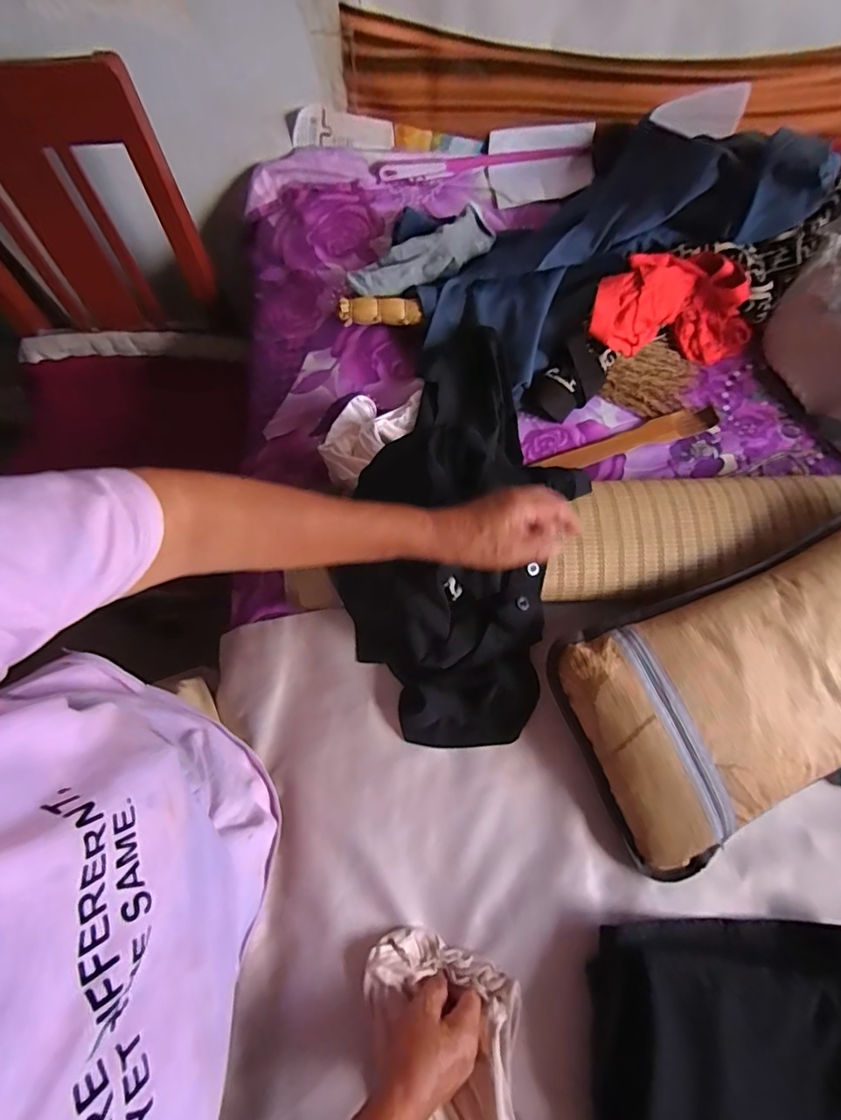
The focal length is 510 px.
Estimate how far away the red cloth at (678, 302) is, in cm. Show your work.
Edge pixels: (587, 328), (751, 329)
True size ≈ 20.4 cm
Size in pixels = √((751 - 587)² + (329 - 328)²) = 164 px
Depth = focal length × true size / size in pixels = 510 × 20.4 / 164 = 63.4 cm
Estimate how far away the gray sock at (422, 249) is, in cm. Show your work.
Edge pixels: (354, 294), (485, 226)
True size ≈ 19.7 cm
Size in pixels = √((485 - 354)² + (294 - 226)²) = 148 px
Depth = focal length × true size / size in pixels = 510 × 19.7 / 148 = 67.9 cm
